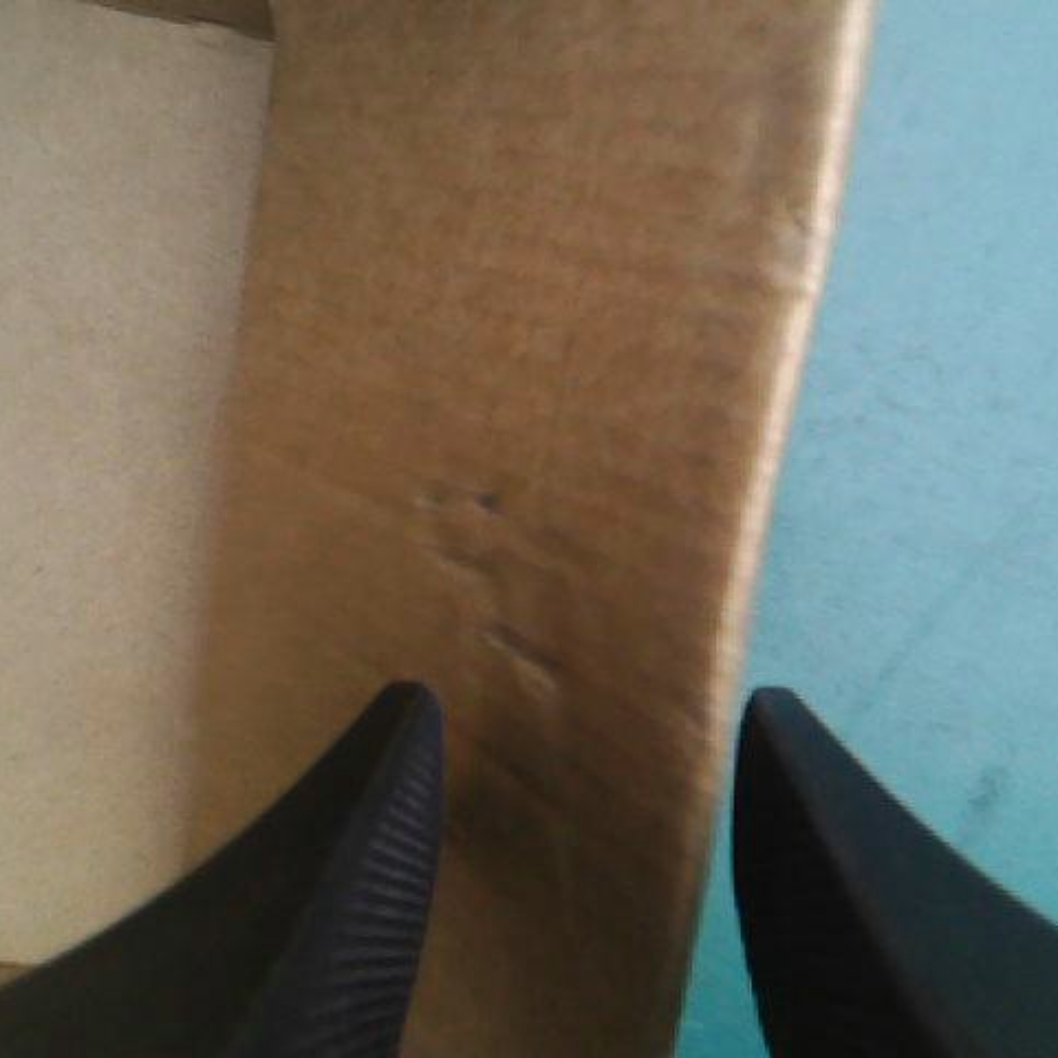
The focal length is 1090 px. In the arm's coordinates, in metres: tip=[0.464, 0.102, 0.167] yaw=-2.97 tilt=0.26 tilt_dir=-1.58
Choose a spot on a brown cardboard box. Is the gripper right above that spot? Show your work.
Brown cardboard box: pixel (406, 508)
Spot straight below the gripper: (589, 763)
Offset right in the picture ≈ -0.023 m
Offset up in the picture ≈ 0.025 m
Picture right, in the arm's axes = (cos(yaw), sin(yaw)) = (cos(-2.97), sin(-2.97)) = (-0.985, -0.171)
Picture up, in the arm's axes = (-sin(yaw), cos(yaw)) = (0.171, -0.985)
Move = offset right × picture right + offset up × picture up = -0.023 × (-0.985, -0.171) + 0.025 × (0.171, -0.985) = (0.027, -0.021) m
New position = tip + move = (0.464, 0.102) + (0.027, -0.021) = (0.491, 0.081) m
Length of the move = √(0.027² + (-0.021)²) = 0.034 m
Lined up (within 0.02 m)? 0.034 ≥ 0.02, so no
